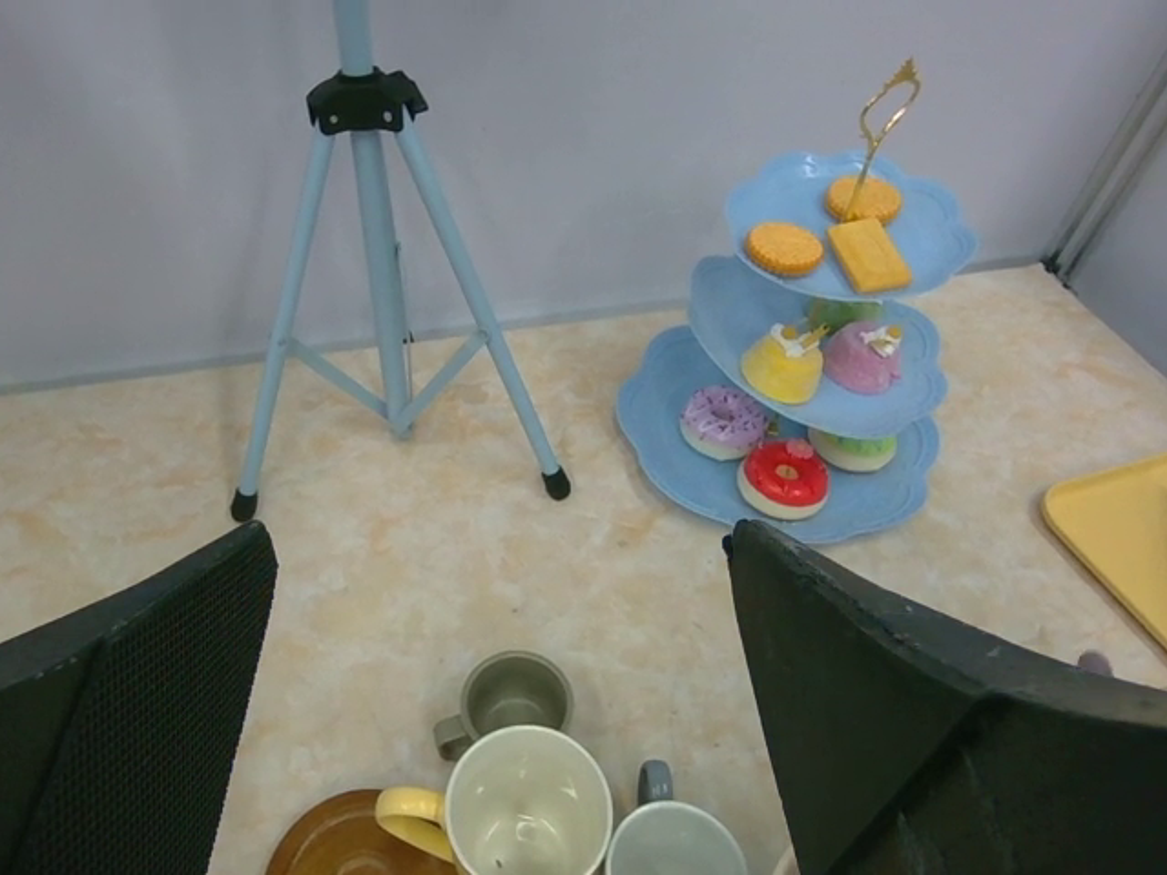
[request] Is the red doughnut narrow enough relative to a 0.03 metres gripper opening?
[reply] no
[request] Which way must the yellow mug move to reach the red doughnut, left or right?
[reply] right
[request] Is the width of the yellow cake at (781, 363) too great for fingers that open to 0.11 metres?
[reply] no
[request] With the yellow mug as reference, answer right or left: where is the top tier in the image?
[reply] right
[request] The yellow cake: which way does the yellow mug have to move to get there, right or left?
[reply] right
[request] which way does the yellow cake move in the image to get to the top tier, up or down?
[reply] up
[request] To get to the top tier, does the red doughnut need to travel up or down in the frame?
[reply] up
